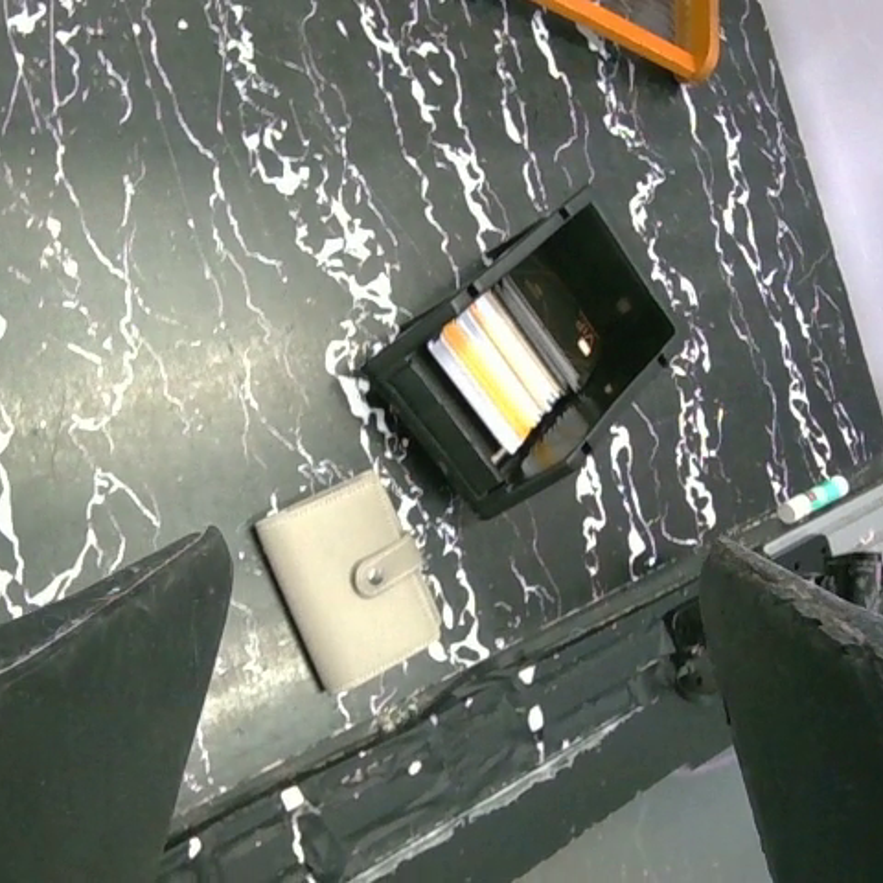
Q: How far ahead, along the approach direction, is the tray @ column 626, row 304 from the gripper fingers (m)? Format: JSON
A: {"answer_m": 0.332}
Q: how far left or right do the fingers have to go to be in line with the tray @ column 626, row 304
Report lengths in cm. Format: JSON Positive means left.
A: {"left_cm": -10.5}
